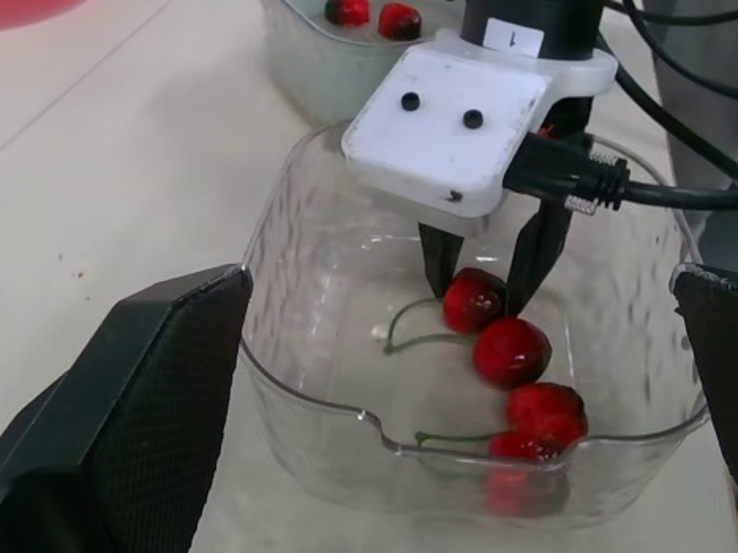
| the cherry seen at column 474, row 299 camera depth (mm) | 271 |
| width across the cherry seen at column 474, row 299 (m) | 0.026 |
